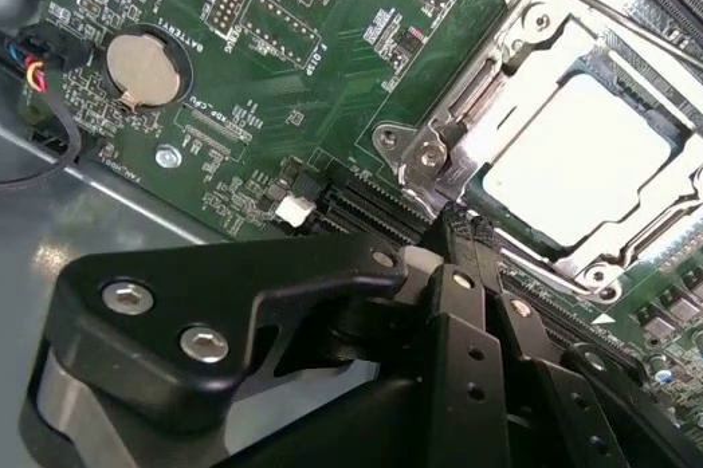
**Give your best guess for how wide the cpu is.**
4.3 cm

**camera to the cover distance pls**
13.9 cm

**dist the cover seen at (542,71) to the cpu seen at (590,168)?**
3.2 cm

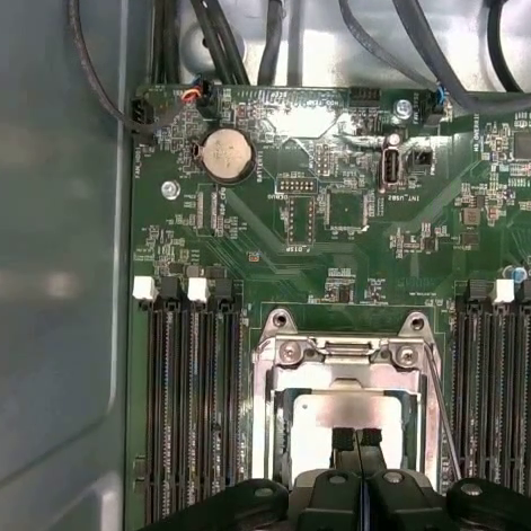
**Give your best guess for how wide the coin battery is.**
2.1 cm

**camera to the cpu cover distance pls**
17.7 cm

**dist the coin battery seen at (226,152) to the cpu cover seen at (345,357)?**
9.4 cm

